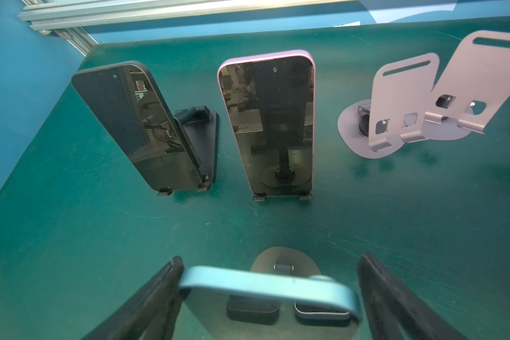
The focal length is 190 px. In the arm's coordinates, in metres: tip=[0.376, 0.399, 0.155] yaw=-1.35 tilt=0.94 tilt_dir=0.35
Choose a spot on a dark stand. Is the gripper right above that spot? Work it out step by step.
Dark stand: at (284, 255)
Spot straight below the gripper: (265, 265)
Offset right in the image ≈ -0.003 m
Offset up in the image ≈ 0.004 m
Image right, in the arm's axes = (cos(yaw), sin(yaw)) = (cos(-1.35), sin(-1.35)) = (0.219, -0.976)
Image up, in the arm's axes = (-sin(yaw), cos(yaw)) = (0.976, 0.219)
Move = offset right * image right + offset up * image up = -0.003 * (0.219, -0.976) + 0.004 * (0.976, 0.219) = (0.003, 0.004) m
New position = tip + move = (0.376, 0.399) + (0.003, 0.004) = (0.379, 0.403) m
Length of the move = sqrt(0.003^2 + 0.004^2) = 0.005 m
Lined up (within 0.02 m)? 0.005 < 0.02, so yes
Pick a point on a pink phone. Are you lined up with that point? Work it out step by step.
Pink phone: at (268, 123)
Spot straight below the gripper: (265, 265)
Offset right in the image ≈ -0.002 m
Offset up in the image ≈ 0.099 m
Image right, in the arm's axes = (cos(yaw), sin(yaw)) = (cos(-1.35), sin(-1.35)) = (0.219, -0.976)
Image up, in the arm's axes = (-sin(yaw), cos(yaw)) = (0.976, 0.219)
Move = offset right * image right + offset up * image up = -0.002 * (0.219, -0.976) + 0.099 * (0.976, 0.219) = (0.096, 0.024) m
New position = tip + move = (0.376, 0.399) + (0.096, 0.024) = (0.472, 0.423) m
Length of the move = sqrt(0.096^2 + 0.024^2) = 0.099 m
Lined up (within 0.02 m)? 0.099 >= 0.02, so no
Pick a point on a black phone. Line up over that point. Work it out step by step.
Black phone: at (138, 126)
Spot straight below the gripper: (265, 265)
Offset right in the image ≈ -0.133 m
Offset up in the image ≈ 0.114 m
Image right, in the arm's axes = (cos(yaw), sin(yaw)) = (cos(-1.35), sin(-1.35)) = (0.219, -0.976)
Image up, in the arm's axes = (-sin(yaw), cos(yaw)) = (0.976, 0.219)
Move = offset right * image right + offset up * image up = -0.133 * (0.219, -0.976) + 0.114 * (0.976, 0.219) = (0.082, 0.155) m
New position = tip + move = (0.376, 0.399) + (0.082, 0.155) = (0.458, 0.554) m
Length of the move = sqrt(0.082^2 + 0.155^2) = 0.175 m
Lined up before moving (within 0.02 m)? 0.175 >= 0.02, so no
